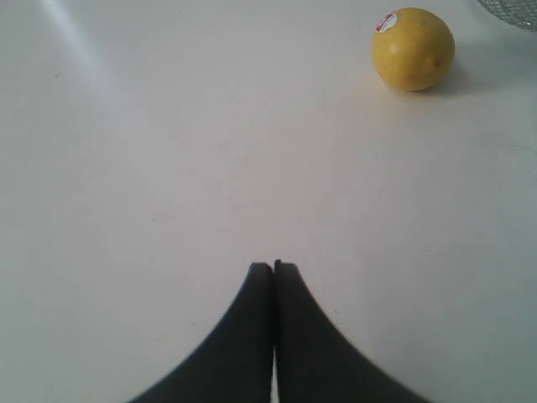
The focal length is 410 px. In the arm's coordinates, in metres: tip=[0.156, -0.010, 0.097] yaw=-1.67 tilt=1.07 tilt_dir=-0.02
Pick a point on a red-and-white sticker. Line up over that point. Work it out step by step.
Red-and-white sticker: pixel (388, 21)
Spot straight below the gripper: (303, 392)
Offset right in the picture ≈ 0.080 m
Offset up in the picture ≈ 0.233 m
Picture right, in the arm's axes = (cos(yaw), sin(yaw)) = (cos(-1.67), sin(-1.67)) = (-0.099, -0.995)
Picture up, in the arm's axes = (-sin(yaw), cos(yaw)) = (0.995, -0.099)
Move = offset right × picture right + offset up × picture up = 0.080 × (-0.099, -0.995) + 0.233 × (0.995, -0.099) = (0.224, -0.103) m
Goal = tip + move = (0.156, -0.010) + (0.224, -0.103) = (0.380, -0.113) m
Distance to move = √(0.224² + (-0.103)²) = 0.247 m
Lined up before the move (within 0.02 m)? 0.247 ≥ 0.02, so no
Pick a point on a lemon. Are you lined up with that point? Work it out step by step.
Lemon: pixel (413, 41)
Spot straight below the gripper: (303, 392)
Offset right in the picture ≈ 0.092 m
Offset up in the picture ≈ 0.207 m
Picture right, in the arm's axes = (cos(yaw), sin(yaw)) = (cos(-1.67), sin(-1.67)) = (-0.099, -0.995)
Picture up, in the arm's axes = (-sin(yaw), cos(yaw)) = (0.995, -0.099)
Move = offset right × picture right + offset up × picture up = 0.092 × (-0.099, -0.995) + 0.207 × (0.995, -0.099) = (0.197, -0.112) m
Goal = tip + move = (0.156, -0.010) + (0.197, -0.112) = (0.353, -0.122) m
Distance to move = √(0.197² + (-0.112)²) = 0.227 m
Lined up (within 0.02 m)? 0.227 ≥ 0.02, so no
